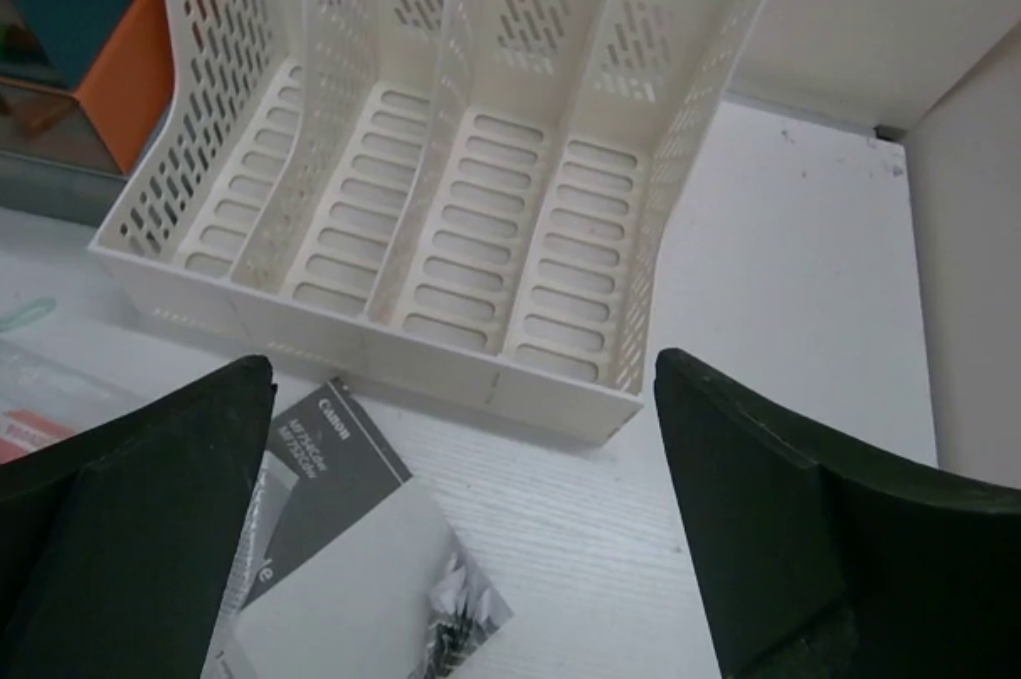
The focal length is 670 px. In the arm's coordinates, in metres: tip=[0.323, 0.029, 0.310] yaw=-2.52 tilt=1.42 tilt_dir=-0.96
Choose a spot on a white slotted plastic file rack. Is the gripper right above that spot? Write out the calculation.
White slotted plastic file rack: pixel (555, 7)
Where the gripper would land: (429, 558)
Gap right in the picture ≈ 0.069 m
Gap up in the picture ≈ 0.334 m
Picture right, in the arm's axes = (cos(yaw), sin(yaw)) = (cos(-2.52), sin(-2.52)) = (-0.813, -0.582)
Picture up, in the arm's axes = (-sin(yaw), cos(yaw)) = (0.582, -0.813)
Move = gap right × picture right + gap up × picture up = 0.069 × (-0.813, -0.582) + 0.334 × (0.582, -0.813) = (0.138, -0.312) m
Goal = tip + move = (0.323, 0.029) + (0.138, -0.312) = (0.461, -0.283) m
Length of the move = √(0.138² + (-0.312)²) = 0.341 m
Lined up (within 0.02 m)? 0.341 ≥ 0.02, so no
